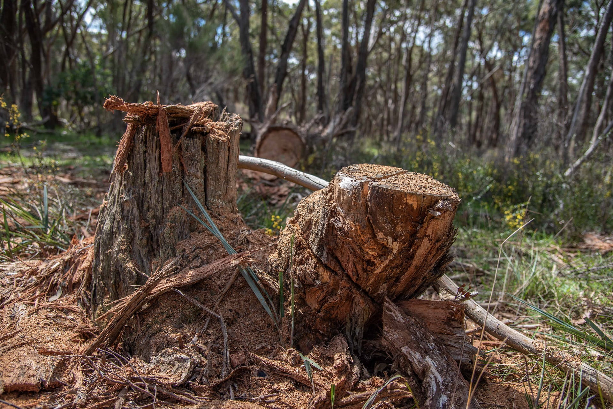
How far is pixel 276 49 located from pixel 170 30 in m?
16.3

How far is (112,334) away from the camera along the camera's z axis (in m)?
1.77

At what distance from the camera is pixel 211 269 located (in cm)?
192

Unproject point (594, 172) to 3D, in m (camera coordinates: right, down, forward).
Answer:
(3.98, -0.44, 5.23)

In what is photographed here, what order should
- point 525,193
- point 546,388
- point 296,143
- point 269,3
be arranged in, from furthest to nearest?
point 269,3 → point 296,143 → point 525,193 → point 546,388

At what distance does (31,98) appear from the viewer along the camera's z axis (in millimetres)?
10734

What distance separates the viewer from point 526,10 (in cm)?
1562

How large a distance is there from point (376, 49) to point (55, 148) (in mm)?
17661

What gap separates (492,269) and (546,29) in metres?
5.60

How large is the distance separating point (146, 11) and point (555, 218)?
12955 millimetres

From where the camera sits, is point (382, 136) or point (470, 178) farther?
point (382, 136)

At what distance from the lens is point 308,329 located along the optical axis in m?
1.82

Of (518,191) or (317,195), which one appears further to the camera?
(518,191)

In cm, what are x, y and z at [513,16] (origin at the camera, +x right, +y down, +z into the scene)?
(875, -793, 1597)

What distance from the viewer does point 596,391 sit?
178cm

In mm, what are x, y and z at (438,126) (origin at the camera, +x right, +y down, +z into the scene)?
(2872, -1688, 8234)

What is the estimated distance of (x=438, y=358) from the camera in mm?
1701

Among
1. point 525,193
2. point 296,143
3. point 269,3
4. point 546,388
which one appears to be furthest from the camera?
point 269,3

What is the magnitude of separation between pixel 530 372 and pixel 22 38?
13.9 m

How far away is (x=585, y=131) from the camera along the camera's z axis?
750 cm

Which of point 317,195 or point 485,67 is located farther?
point 485,67

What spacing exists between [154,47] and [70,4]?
99.7 inches

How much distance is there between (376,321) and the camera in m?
1.93
